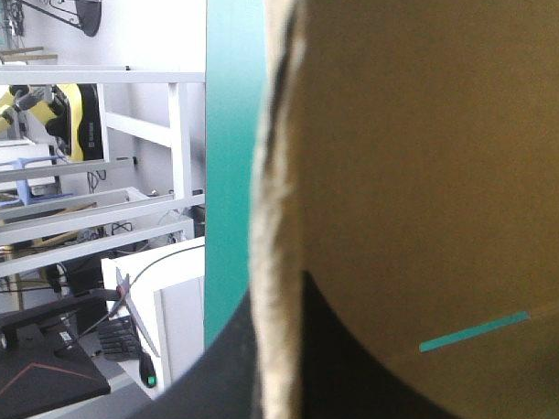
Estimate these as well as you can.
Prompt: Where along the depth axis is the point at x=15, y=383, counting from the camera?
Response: 1.39 m

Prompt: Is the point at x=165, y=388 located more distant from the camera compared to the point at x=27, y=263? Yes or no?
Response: no

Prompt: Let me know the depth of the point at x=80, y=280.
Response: 2.65 m

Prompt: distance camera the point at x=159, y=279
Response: 1.20 m

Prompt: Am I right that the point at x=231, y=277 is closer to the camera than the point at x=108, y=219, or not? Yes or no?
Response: yes

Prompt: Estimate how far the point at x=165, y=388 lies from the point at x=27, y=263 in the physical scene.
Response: 1.25 m

